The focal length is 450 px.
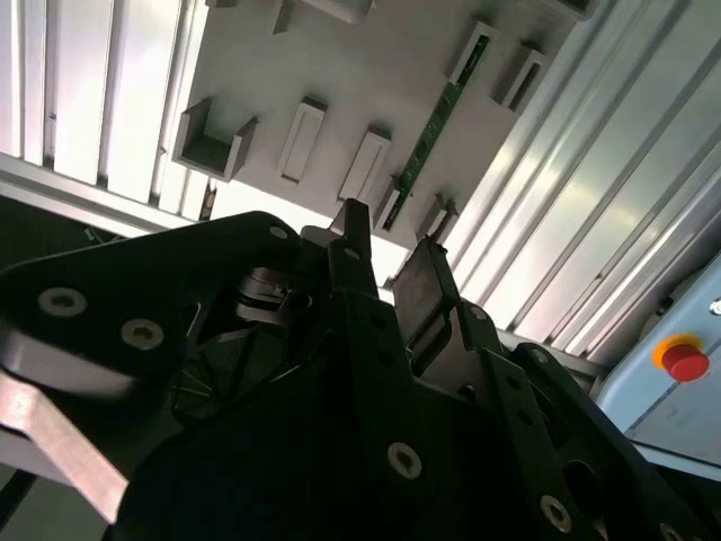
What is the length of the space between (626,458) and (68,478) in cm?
10.4

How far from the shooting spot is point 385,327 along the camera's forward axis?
89mm

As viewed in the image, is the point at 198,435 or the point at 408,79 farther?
the point at 408,79

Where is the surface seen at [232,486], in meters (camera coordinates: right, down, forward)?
(-0.016, 0.028, 0.057)

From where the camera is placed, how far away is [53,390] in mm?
64

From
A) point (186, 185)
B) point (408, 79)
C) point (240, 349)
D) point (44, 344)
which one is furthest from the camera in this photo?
point (240, 349)

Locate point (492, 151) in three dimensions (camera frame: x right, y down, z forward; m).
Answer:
(0.093, -0.081, 0.309)

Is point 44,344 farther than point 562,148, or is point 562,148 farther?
point 562,148

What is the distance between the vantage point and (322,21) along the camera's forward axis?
0.270 m

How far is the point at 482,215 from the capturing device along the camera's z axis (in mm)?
345

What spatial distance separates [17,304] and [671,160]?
15.00 inches

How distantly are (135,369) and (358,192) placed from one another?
0.878 ft

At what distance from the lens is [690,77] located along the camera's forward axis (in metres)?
0.287

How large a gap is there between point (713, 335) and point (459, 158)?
0.810 ft

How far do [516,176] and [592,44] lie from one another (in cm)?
9.4

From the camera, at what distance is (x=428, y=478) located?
6.2cm

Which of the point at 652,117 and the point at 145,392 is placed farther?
the point at 652,117

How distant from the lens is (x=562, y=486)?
0.072 meters

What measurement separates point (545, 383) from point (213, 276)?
0.271ft

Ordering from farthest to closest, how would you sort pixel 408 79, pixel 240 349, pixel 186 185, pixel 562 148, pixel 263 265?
pixel 240 349 > pixel 186 185 > pixel 562 148 > pixel 408 79 > pixel 263 265

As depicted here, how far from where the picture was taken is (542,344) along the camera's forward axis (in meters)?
0.409

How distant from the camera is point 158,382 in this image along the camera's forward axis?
0.066m

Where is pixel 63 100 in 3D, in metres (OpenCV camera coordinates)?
(-0.205, -0.116, 0.306)
